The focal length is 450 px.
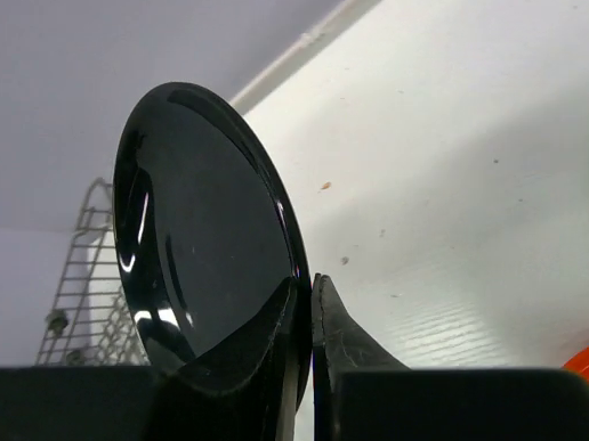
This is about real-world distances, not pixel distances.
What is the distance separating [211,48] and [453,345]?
14.42 inches

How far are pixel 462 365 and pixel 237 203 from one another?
0.209 meters

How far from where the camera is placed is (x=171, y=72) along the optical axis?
1.621 ft

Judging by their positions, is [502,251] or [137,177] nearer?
[137,177]

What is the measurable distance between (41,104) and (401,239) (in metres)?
0.423

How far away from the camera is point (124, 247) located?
237mm

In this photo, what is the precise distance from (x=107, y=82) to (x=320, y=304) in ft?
1.528

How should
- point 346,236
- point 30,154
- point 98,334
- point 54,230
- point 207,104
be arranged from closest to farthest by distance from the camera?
point 207,104, point 346,236, point 30,154, point 98,334, point 54,230

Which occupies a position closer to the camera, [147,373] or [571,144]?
[147,373]

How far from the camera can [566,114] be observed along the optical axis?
10.45 inches

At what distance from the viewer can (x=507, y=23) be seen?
0.301 m

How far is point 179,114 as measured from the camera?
0.186 m

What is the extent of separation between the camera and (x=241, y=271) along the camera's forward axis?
7.31 inches

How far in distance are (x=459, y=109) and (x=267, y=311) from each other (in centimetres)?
26.7

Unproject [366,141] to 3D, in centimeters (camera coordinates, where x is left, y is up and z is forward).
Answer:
(-6.2, 6.7, 38.4)

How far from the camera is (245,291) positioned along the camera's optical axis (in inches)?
7.28

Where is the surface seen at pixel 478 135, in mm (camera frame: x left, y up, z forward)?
(-129, 60, 307)

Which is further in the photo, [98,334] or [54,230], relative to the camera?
[54,230]

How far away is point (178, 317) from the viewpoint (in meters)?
0.227

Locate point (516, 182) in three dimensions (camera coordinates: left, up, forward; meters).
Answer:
(-0.144, 0.025, 0.284)

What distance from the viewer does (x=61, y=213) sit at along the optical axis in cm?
79.7

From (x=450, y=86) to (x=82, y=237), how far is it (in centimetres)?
76.1

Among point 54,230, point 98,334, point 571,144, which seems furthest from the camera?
point 54,230
